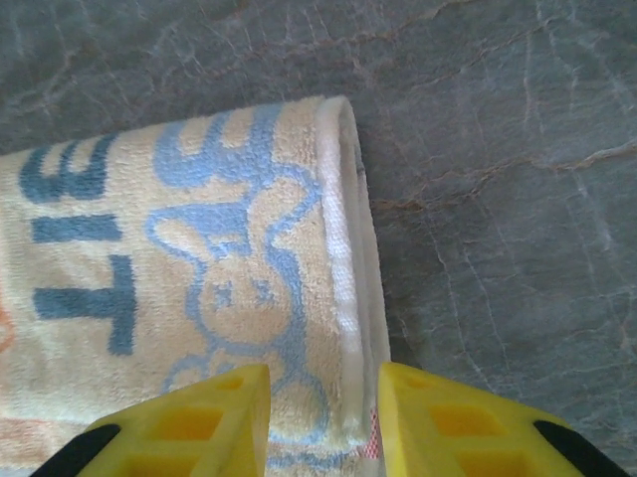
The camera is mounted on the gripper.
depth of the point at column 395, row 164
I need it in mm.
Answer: Approx. 123 mm.
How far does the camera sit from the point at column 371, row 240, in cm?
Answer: Approx. 12 cm.
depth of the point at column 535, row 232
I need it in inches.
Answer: Approx. 4 in.
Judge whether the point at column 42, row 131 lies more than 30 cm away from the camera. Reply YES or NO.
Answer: NO.
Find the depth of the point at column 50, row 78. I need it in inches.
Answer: Approx. 6 in.
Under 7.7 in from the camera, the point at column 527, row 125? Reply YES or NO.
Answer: YES.
